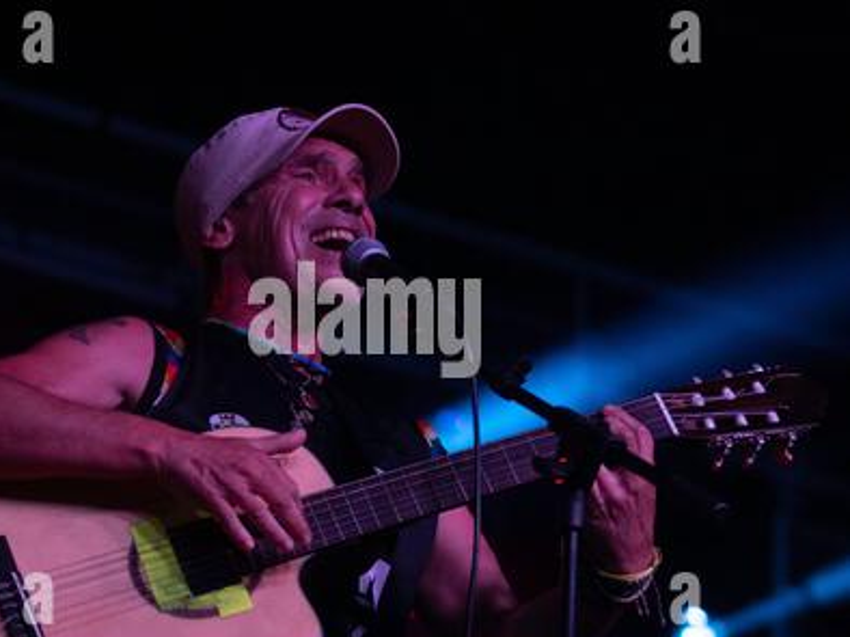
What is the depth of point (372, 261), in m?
2.867
